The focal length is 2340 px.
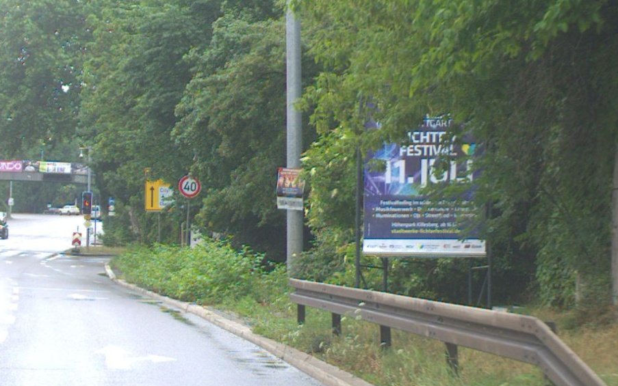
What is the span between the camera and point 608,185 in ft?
88.7

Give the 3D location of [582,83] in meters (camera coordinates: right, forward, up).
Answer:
(2.79, 24.15, 1.11)

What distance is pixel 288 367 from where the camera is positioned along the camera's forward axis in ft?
80.8

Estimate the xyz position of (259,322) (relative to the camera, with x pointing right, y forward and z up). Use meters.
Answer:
(-0.77, 35.86, -1.97)

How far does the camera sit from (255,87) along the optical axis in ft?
169

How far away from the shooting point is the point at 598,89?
23066mm

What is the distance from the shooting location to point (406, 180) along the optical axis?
110 ft

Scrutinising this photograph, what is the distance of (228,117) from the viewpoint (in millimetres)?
58016

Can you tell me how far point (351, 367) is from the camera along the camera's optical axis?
918 inches

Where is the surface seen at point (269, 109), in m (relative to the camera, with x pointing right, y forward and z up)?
(-0.86, 51.02, 1.80)

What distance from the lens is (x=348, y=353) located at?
24.7 meters

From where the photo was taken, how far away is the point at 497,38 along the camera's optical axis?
19620mm

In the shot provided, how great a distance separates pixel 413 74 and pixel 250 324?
12.1 metres
